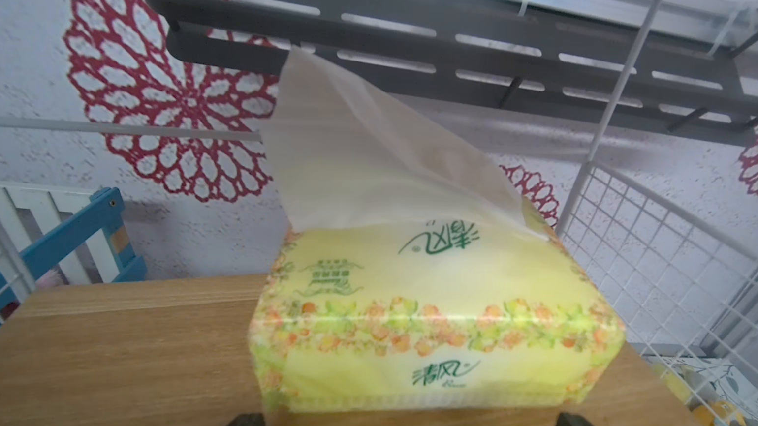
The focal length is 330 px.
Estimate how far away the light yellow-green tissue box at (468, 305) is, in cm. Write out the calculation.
Physical span ≈ 12.1 cm
Edges: (255, 312), (605, 301)
Apparent span = √((605 - 255)² + (312 - 301)²) = 350 px
Distance = focal length × physical span / apparent span = 330 × 12.1 / 350 = 11.4 cm
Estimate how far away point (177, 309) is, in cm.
15.7
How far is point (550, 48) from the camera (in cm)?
28.2
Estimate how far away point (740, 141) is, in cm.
28.3
